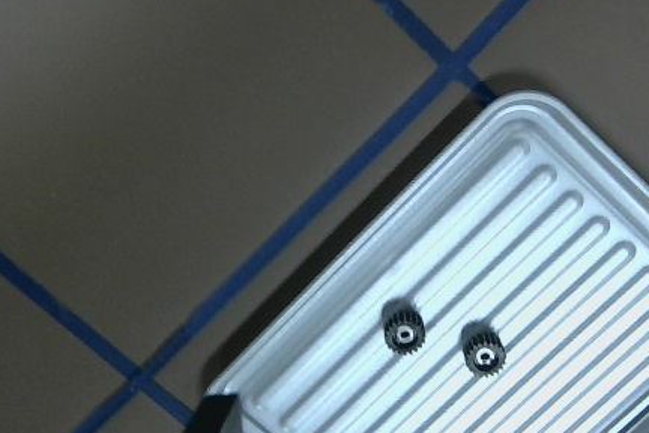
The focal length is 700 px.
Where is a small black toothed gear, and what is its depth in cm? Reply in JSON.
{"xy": [403, 327], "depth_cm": 36.1}
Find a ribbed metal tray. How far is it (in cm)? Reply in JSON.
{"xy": [526, 233], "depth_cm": 36.3}
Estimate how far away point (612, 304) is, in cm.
37.1
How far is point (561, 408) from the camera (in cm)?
38.3
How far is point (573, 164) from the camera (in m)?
0.356
